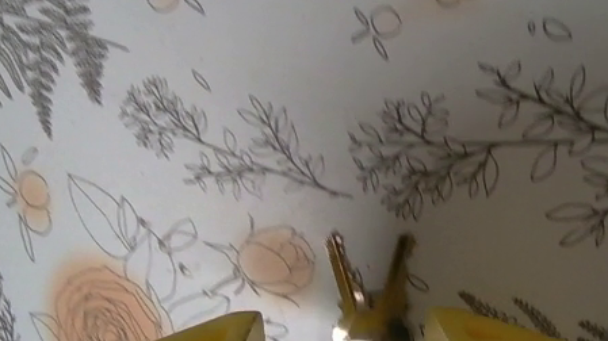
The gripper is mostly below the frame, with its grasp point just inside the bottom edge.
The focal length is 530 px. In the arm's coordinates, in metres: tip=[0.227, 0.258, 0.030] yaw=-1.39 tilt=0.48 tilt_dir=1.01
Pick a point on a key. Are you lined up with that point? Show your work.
Key: pixel (368, 328)
Spot straight below the gripper: (375, 291)
Error right in the picture ≈ -0.001 m
Error up in the picture ≈ -0.008 m
Picture right, in the arm's axes = (cos(yaw), sin(yaw)) = (cos(-1.39), sin(-1.39)) = (0.180, -0.984)
Picture up, in the arm's axes = (-sin(yaw), cos(yaw)) = (0.984, 0.180)
Move = error right · picture right + error up · picture up = -0.001 · (0.180, -0.984) + (-0.008) · (0.984, 0.180) = (-0.008, 0.000) m
Goal = tip + move = (0.227, 0.258) + (-0.008, 0.000) = (0.219, 0.258) m
Length of the move = √((-0.008)² + 0.000²) = 0.008 m
Lined up (within 0.02 m)? 0.008 < 0.02, so yes
